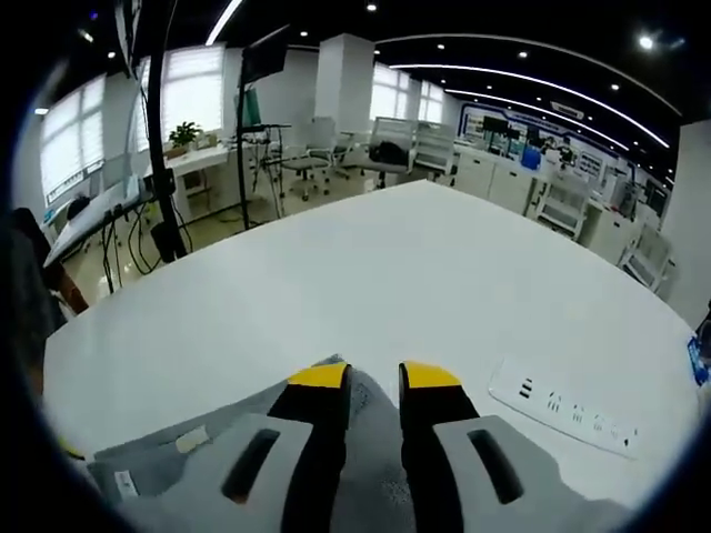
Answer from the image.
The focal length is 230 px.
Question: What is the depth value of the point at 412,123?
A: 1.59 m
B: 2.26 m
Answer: B

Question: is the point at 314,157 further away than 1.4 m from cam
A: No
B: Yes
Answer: B

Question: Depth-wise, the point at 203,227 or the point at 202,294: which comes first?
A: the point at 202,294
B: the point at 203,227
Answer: A

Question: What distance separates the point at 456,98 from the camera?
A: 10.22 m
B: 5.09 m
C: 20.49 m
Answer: B

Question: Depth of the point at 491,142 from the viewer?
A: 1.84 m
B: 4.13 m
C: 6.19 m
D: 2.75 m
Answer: B

